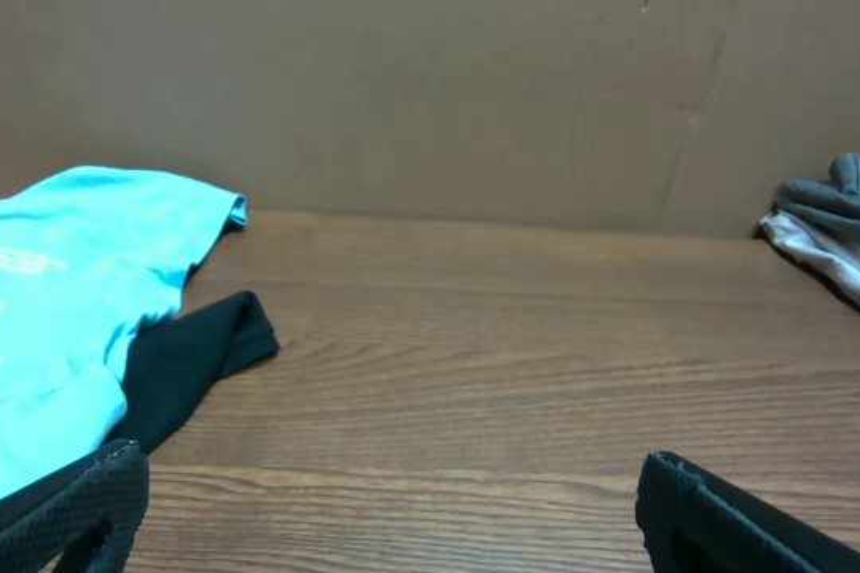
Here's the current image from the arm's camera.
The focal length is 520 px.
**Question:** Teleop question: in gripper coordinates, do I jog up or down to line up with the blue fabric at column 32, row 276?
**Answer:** down

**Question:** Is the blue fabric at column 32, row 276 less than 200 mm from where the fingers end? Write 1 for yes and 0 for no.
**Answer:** 0

